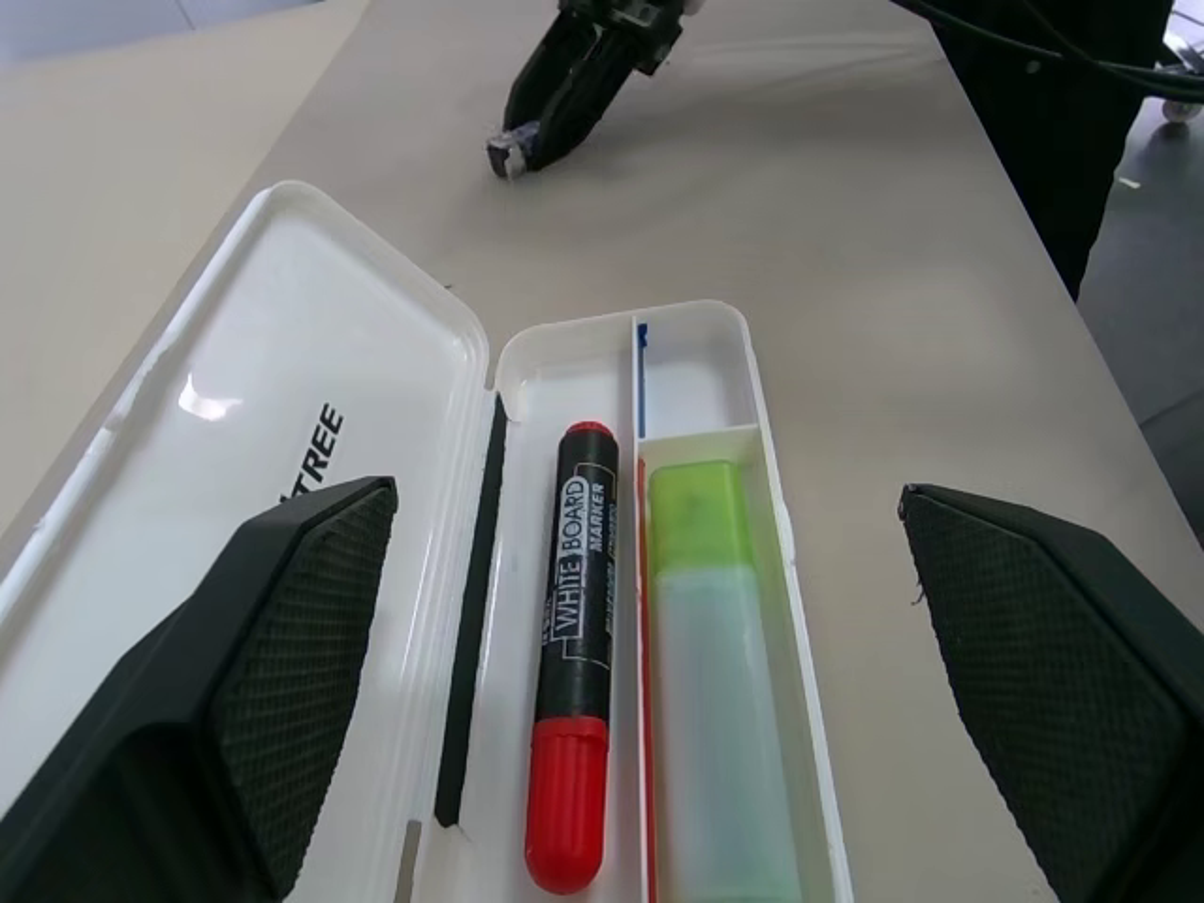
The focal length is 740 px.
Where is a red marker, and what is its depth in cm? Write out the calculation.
Location: (570, 738)
Edges: (542, 655), (610, 659)
Apparent span = √((610 - 542)² + (659 - 655)²) = 68 px
Physical span ≈ 1.7 cm
Distance from the camera = focal length × physical span / apparent span = 740 × 1.7 / 68 = 18.5 cm
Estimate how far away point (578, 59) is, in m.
0.344
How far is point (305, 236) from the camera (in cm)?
19.2
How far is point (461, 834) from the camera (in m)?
0.169
